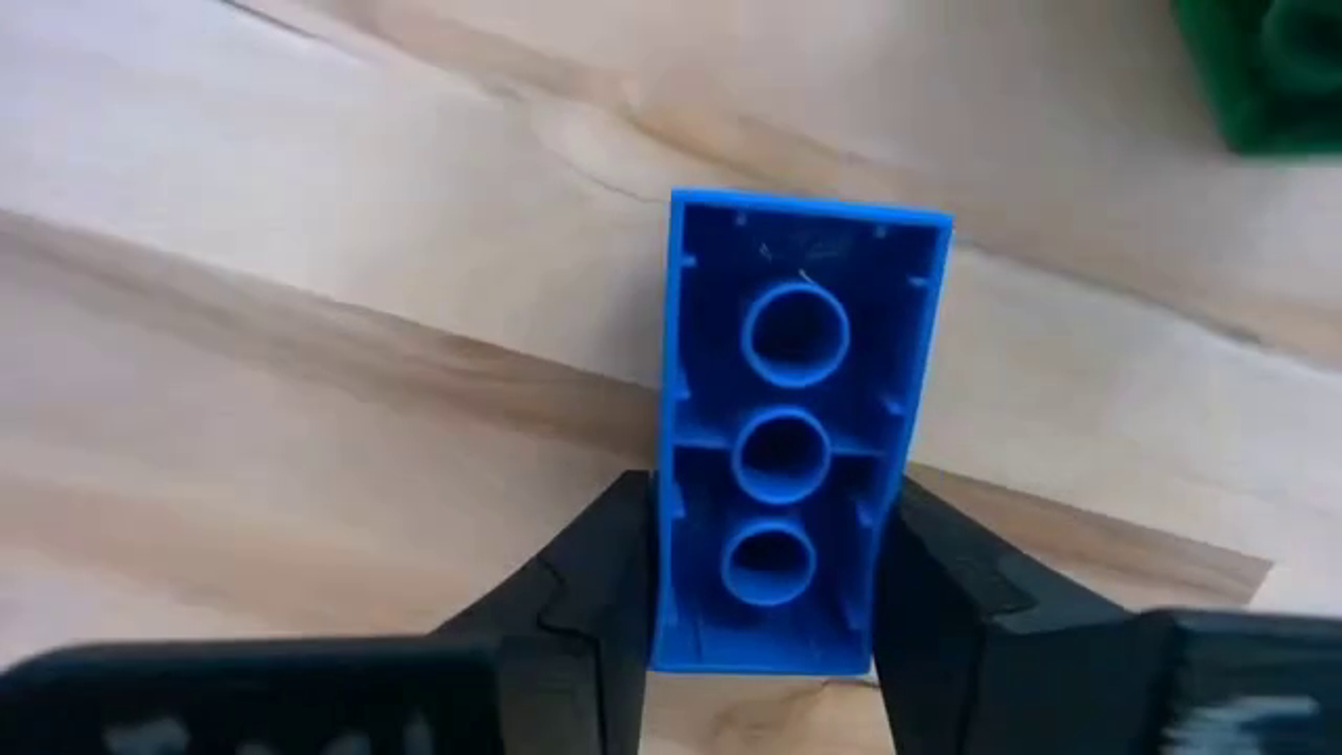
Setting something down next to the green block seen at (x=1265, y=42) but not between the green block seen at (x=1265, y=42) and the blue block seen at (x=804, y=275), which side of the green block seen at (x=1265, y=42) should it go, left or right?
right
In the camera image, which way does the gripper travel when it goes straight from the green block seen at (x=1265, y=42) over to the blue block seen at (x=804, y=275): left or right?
left
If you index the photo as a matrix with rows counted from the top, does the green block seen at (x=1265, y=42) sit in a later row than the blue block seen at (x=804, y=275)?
no
